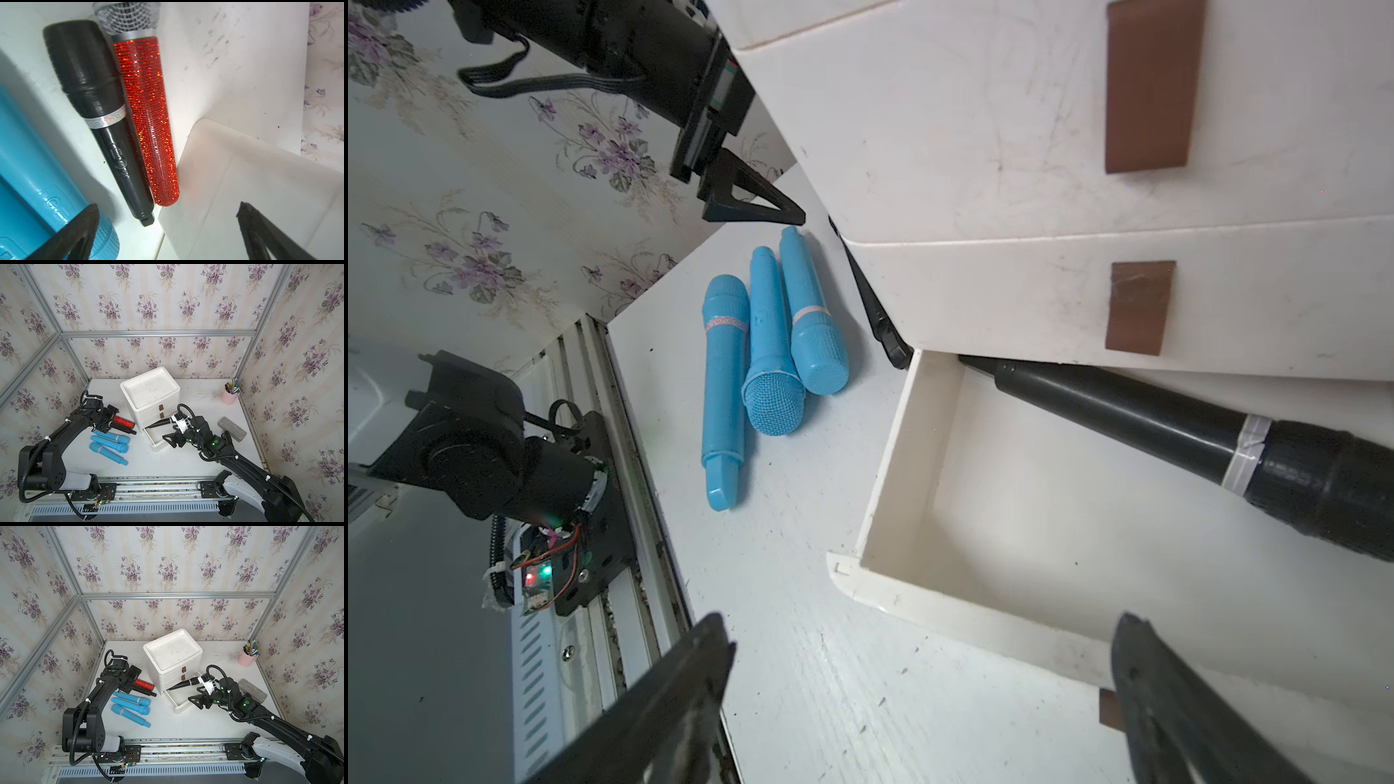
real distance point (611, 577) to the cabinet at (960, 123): 0.396 meters
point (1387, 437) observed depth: 0.193 meters
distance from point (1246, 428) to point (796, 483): 0.280 meters
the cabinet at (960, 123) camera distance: 0.132 meters
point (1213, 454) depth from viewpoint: 0.190 meters
